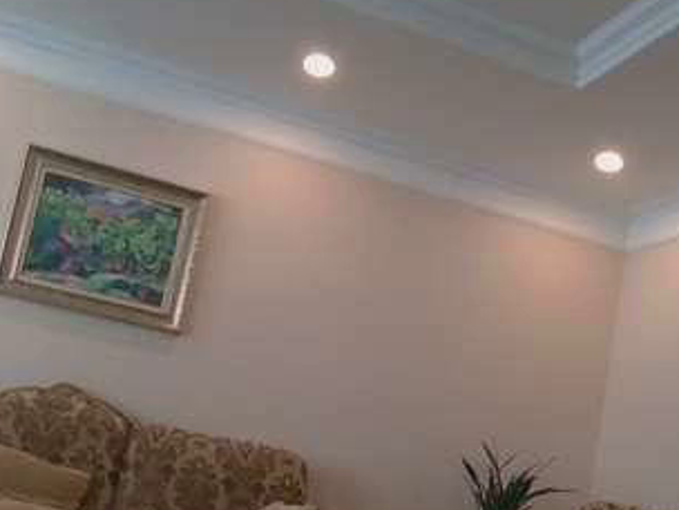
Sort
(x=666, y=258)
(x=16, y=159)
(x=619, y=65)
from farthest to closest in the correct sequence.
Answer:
(x=666, y=258) > (x=16, y=159) > (x=619, y=65)

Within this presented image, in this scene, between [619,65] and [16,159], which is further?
[16,159]

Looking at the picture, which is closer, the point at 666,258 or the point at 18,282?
the point at 18,282

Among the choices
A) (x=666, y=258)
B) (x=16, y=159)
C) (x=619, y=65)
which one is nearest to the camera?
(x=619, y=65)

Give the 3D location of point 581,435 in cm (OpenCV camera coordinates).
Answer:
(122.4, 90.9, 433.2)

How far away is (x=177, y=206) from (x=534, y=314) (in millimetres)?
1827

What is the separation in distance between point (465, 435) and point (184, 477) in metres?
1.44

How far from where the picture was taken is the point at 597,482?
13.938 ft

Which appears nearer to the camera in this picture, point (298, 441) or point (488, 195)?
point (298, 441)

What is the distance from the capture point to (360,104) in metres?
3.97

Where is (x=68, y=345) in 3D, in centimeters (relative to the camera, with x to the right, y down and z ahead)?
(-112.7, 37.9, 361.7)

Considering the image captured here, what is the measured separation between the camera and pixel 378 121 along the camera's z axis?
4115mm

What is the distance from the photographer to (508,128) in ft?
12.97

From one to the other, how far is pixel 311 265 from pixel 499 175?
1104 millimetres

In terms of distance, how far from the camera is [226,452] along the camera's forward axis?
11.261 feet

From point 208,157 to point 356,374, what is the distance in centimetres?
117.8

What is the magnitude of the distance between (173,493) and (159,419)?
1.488 ft

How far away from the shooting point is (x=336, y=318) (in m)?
4.02

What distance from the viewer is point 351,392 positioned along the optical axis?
3.97 m

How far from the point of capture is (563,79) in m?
3.45

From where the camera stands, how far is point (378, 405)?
4.00m

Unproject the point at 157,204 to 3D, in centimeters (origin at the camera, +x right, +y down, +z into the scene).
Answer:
(-78.5, -20.9, 383.1)

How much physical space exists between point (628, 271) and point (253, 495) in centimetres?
235.6
